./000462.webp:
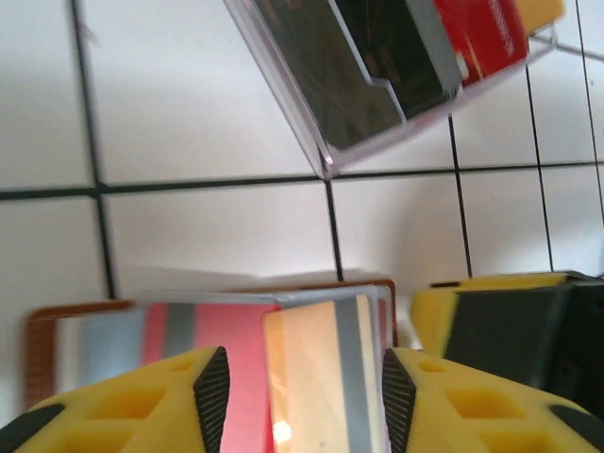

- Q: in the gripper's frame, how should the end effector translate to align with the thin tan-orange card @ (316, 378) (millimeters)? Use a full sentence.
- In the wrist camera view, aligning the jaws with the thin tan-orange card @ (316, 378) takes a move of 5mm to the right and 55mm down.
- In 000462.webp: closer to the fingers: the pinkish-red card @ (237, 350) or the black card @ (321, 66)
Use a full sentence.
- Relative to the fingertips, the closer of the pinkish-red card @ (237, 350) and the black card @ (321, 66) is the pinkish-red card.
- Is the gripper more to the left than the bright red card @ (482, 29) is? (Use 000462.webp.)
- Yep.
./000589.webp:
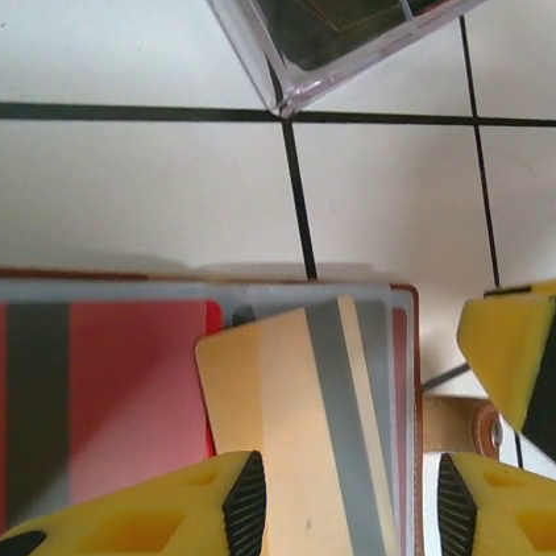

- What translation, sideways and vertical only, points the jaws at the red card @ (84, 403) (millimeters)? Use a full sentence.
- The lateral and vertical move bringing the gripper in line with the red card @ (84, 403) is 57mm to the left and 1mm up.
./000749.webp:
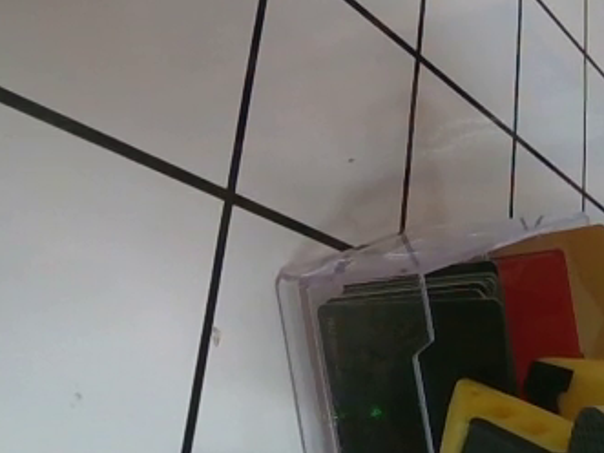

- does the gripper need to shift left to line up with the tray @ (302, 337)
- Nope.
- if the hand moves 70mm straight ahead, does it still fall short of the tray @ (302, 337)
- Yep.
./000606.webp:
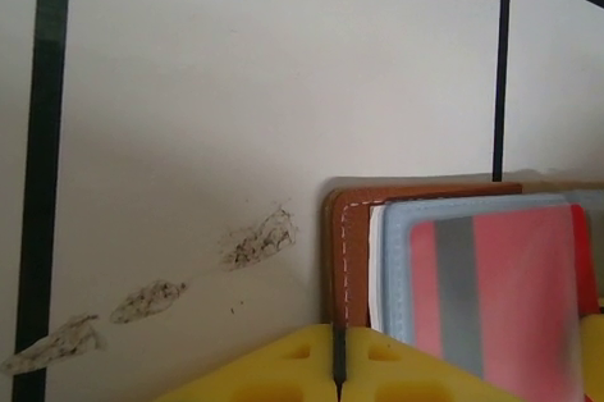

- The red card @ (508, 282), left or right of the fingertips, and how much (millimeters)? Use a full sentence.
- In the left-right direction, the red card @ (508, 282) is displaced from the claw by 37mm to the right.
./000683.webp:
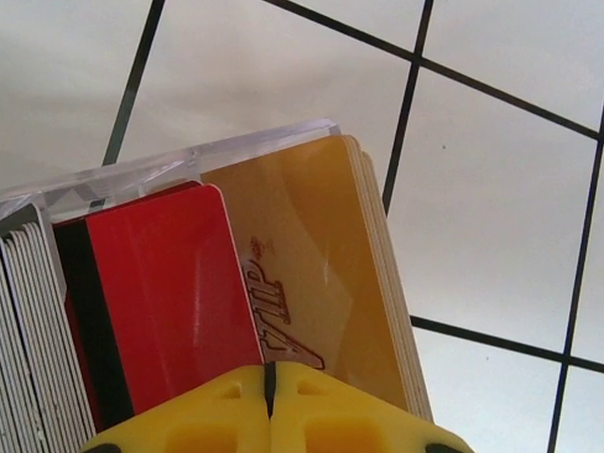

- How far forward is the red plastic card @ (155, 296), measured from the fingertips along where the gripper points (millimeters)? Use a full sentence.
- To be level with the red plastic card @ (155, 296), the gripper must still advance 15mm.
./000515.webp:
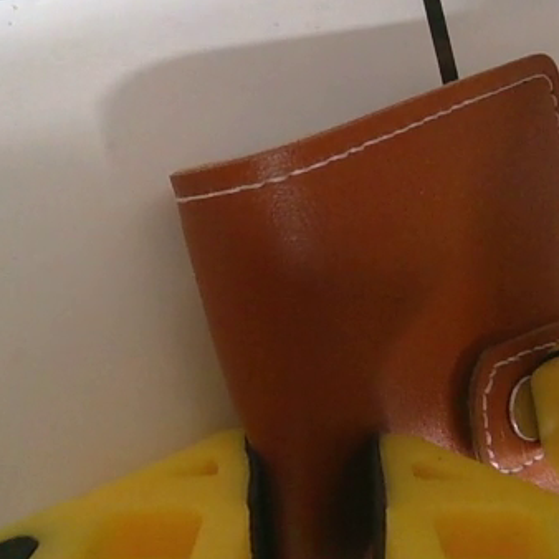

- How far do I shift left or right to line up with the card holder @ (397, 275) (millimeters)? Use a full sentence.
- To line the gripper up with the card holder @ (397, 275), it needs to move 11mm to the right.
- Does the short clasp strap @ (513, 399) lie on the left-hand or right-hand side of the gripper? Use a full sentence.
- To center on the short clasp strap @ (513, 399), the arm must translate right.
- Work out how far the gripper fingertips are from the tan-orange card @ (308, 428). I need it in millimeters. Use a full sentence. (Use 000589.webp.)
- The gap from the gripper tips to the tan-orange card @ (308, 428) is around 51mm.
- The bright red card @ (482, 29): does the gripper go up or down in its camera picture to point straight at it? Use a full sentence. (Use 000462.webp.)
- To be aimed dead at the bright red card @ (482, 29), I should move in my camera view up.
